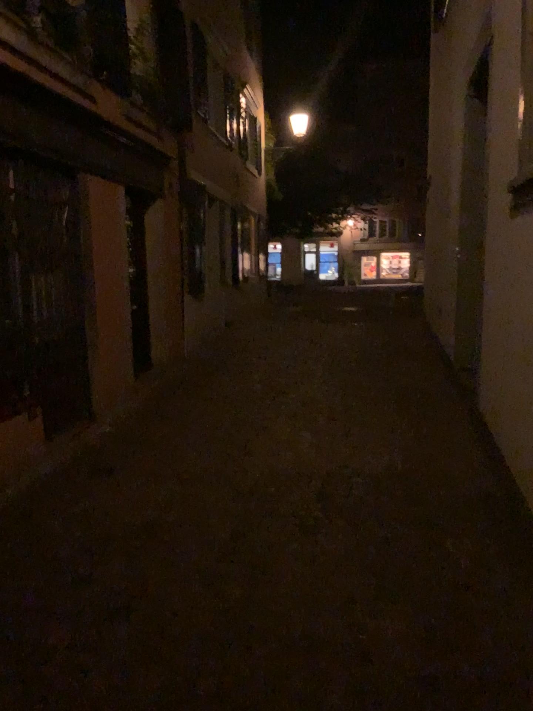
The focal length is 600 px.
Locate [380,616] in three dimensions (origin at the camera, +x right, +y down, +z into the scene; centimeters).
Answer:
(49, 113, 252)

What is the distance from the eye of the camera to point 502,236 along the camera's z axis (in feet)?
13.0

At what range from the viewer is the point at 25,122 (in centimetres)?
401

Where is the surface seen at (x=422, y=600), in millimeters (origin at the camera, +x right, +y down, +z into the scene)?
(686, 1104, 2615)

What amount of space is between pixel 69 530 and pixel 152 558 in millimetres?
595

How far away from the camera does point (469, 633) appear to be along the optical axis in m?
2.38

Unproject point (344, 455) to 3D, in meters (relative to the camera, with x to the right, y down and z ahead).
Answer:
(0.58, 0.79, 4.38)

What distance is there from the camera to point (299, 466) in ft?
13.8

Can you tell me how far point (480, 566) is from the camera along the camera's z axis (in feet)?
9.34

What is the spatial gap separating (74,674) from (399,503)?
2.04m

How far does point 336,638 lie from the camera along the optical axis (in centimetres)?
240

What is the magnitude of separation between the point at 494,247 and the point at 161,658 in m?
3.29

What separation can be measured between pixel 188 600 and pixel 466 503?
5.74 ft

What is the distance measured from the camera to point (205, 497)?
12.4 feet

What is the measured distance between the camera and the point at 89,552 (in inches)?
123

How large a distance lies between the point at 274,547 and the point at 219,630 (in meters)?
0.71

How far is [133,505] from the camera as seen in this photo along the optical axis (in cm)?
366
